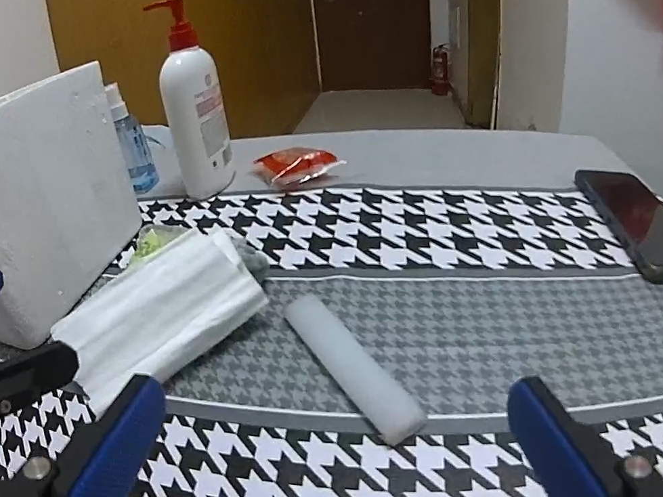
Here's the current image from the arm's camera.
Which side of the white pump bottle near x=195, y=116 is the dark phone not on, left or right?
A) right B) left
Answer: B
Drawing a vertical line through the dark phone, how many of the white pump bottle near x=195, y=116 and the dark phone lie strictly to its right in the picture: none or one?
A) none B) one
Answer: A
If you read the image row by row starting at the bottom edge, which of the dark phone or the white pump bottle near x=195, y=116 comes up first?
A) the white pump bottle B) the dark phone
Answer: B
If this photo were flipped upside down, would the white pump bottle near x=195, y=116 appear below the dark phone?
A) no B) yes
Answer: B
